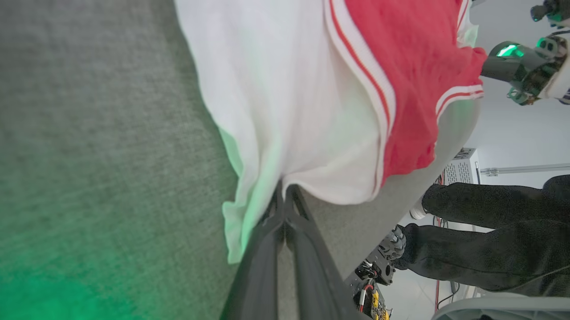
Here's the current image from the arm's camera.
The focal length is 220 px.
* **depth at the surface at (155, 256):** 7.1 cm.
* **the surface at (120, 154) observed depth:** 6.0 cm.
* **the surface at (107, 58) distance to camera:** 5.6 cm.
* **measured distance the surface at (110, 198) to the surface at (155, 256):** 2.4 cm.
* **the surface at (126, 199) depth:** 6.4 cm.
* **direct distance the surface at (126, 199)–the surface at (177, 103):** 3.3 cm.
